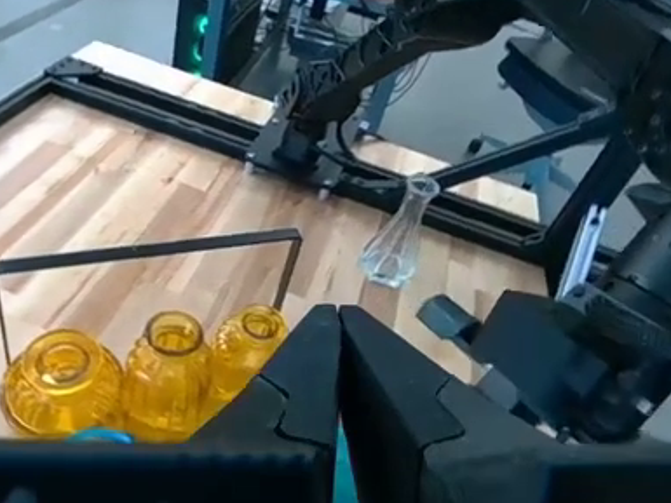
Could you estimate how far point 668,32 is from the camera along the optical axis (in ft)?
0.987

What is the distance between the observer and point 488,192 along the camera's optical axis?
0.880 meters

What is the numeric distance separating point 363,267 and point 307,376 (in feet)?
1.988

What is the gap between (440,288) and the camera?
27.25 inches

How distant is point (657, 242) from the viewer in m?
0.284

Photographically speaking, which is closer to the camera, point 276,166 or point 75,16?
point 276,166

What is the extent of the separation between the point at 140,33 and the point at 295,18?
34.42 inches

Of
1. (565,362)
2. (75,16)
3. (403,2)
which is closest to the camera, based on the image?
(565,362)

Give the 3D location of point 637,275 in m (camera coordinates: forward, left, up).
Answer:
(0.282, -0.144, -0.011)

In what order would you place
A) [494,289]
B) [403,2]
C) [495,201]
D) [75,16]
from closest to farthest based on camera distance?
[403,2], [494,289], [495,201], [75,16]

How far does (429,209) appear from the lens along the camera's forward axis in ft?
2.580

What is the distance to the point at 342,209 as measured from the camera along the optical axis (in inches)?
29.72

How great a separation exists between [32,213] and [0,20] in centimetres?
270.4

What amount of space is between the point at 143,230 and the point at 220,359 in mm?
292

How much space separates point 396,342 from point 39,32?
318.3 cm

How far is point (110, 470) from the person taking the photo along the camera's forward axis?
33mm

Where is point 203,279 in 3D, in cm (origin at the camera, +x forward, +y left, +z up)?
(59.4, 14.2, -2.9)

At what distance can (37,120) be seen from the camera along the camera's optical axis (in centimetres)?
71.3

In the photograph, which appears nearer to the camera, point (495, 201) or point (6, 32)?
point (495, 201)

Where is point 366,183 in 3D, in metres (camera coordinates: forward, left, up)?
(0.772, -0.041, 0.093)

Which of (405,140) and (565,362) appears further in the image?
(405,140)

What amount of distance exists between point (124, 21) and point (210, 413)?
10.348ft

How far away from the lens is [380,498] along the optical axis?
0.076 metres
